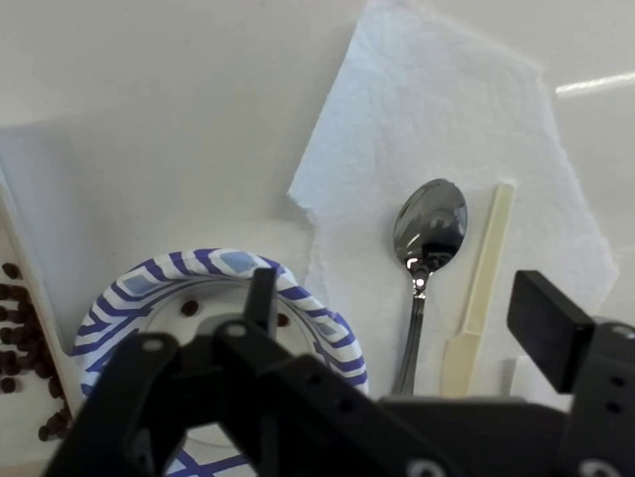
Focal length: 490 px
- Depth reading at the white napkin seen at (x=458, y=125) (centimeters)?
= 23.9
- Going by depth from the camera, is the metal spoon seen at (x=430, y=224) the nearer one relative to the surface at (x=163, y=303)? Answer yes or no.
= yes
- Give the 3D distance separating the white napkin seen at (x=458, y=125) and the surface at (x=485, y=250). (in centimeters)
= 6.5
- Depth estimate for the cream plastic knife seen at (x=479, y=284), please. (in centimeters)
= 25.8
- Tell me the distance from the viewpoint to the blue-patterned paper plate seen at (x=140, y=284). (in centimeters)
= 22.8
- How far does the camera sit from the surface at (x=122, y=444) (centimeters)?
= 8.0
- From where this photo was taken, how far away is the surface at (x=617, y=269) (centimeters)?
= 25.4
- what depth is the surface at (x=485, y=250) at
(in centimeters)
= 25.4
